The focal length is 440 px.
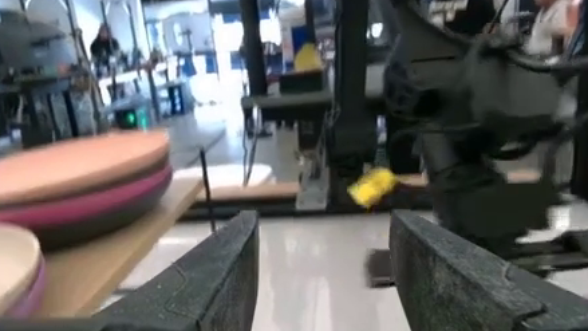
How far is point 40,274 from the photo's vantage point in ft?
0.762

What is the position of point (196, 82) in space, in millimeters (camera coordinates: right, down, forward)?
(-1090, -924, 4794)

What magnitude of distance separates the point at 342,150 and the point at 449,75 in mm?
298

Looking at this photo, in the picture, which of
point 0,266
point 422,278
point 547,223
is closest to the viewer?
point 422,278

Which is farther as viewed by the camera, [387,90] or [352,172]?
[352,172]

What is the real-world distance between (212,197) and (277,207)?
0.139 m

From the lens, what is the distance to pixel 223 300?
0.231 feet

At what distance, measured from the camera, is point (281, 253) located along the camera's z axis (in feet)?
1.960

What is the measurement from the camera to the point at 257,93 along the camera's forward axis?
1.103m

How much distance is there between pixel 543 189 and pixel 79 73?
13.602 ft

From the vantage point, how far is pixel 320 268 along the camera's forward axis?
0.549 meters

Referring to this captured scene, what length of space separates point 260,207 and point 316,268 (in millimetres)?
211

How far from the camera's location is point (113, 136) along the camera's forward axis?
1.471 ft

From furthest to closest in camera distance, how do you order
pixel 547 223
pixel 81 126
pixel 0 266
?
pixel 81 126 > pixel 547 223 > pixel 0 266

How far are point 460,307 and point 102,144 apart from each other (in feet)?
1.357

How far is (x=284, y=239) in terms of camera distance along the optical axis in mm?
637

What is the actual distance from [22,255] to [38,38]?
13.613 feet

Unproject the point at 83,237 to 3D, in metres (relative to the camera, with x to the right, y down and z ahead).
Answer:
(-0.156, 0.054, 0.318)

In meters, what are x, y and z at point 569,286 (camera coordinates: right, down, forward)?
(0.294, 0.129, 0.466)

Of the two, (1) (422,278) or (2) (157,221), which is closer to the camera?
(1) (422,278)

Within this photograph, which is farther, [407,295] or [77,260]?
[77,260]

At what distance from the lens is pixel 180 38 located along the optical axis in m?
4.664

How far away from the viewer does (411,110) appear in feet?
1.243
